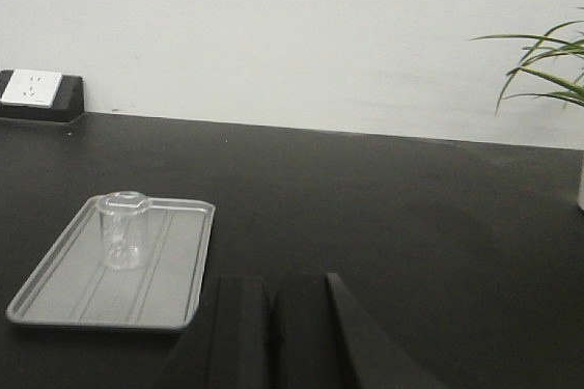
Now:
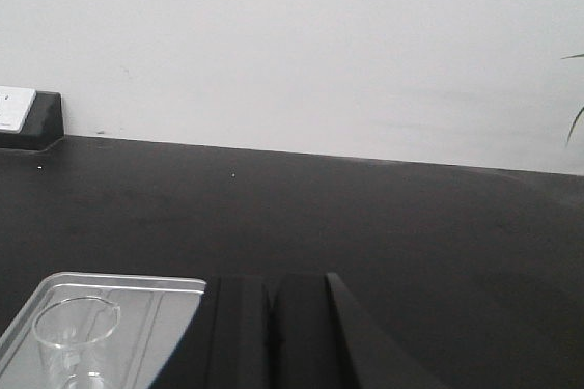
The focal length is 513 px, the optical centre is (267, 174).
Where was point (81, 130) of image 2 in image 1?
[99, 107]
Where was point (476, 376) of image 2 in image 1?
[393, 258]
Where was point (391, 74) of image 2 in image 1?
[356, 60]
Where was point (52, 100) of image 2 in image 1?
[75, 82]
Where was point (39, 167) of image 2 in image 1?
[69, 134]
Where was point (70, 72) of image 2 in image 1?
[90, 58]
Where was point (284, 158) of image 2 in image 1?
[268, 130]
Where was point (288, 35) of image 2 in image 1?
[271, 28]
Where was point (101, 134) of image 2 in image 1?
[115, 111]
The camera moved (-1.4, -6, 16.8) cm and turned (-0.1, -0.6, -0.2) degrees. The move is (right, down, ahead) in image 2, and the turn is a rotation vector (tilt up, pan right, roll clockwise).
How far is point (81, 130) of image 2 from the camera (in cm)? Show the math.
In image 1: (99, 107)
Lens distortion: small
Without the rotation = (99, 107) rotated by (0.1, 0.6, 0.2) degrees = (105, 106)
Shift in x = 105 - 81 = 24 px
Pixels from centre = 105 - 267 = -162 px
Depth = (focal length * move right - pixels from centre * move ahead) / shift = (513 * (-1.4) - (-162) * 16.8) / 24 = (-718.2 - (-2721.6)) / 24 = 2003.4 / 24 = 83.5 cm
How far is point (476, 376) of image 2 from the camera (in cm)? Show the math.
In image 1: (393, 258)
Lens distortion: small
Without the rotation = (393, 258) rotated by (0.1, 0.6, 0.2) degrees = (398, 258)
Shift in y = 258 - 376 = -118 px
Pixels from centre = 258 - 174 = 84 px
Depth = (focal length * move down - pixels from centre * move ahead) / shift = (513 * (-6) - 84 * 16.8) / (-118) = (-3078 - 1411.2) / (-118) = -4489.2 / (-118) = 38.0 cm
